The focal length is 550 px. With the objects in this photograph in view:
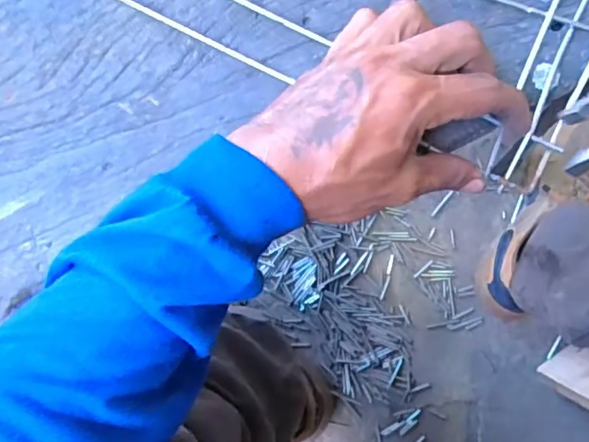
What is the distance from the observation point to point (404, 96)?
242 mm

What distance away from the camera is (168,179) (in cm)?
25.6

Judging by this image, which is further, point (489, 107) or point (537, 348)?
point (537, 348)

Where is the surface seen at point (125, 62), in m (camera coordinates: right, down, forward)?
(-0.096, -0.092, 0.321)

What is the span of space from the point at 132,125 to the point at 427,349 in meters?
0.518

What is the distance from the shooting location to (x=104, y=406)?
0.723ft

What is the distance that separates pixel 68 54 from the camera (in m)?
0.325

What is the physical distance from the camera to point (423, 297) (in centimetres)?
70.5

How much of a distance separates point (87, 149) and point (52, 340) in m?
0.136

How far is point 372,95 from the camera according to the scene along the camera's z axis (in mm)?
244

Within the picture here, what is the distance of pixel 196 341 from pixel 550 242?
17.26 inches

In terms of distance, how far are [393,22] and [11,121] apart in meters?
0.225

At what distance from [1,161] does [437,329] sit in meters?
0.545

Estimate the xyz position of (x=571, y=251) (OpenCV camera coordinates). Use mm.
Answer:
(274, 30, 515)

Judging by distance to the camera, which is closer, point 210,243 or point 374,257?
point 210,243

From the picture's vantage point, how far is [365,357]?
714 mm

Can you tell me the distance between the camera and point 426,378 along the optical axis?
2.324 feet

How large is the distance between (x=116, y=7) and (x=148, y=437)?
0.754ft

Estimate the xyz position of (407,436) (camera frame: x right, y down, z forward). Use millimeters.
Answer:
(147, 274, 711)

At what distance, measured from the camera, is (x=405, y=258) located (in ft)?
2.311

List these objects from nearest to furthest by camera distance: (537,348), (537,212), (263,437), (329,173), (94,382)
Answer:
1. (94,382)
2. (329,173)
3. (263,437)
4. (537,212)
5. (537,348)

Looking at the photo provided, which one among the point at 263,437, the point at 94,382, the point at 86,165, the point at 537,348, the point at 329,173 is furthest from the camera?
the point at 537,348

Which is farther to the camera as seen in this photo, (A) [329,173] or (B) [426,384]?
(B) [426,384]
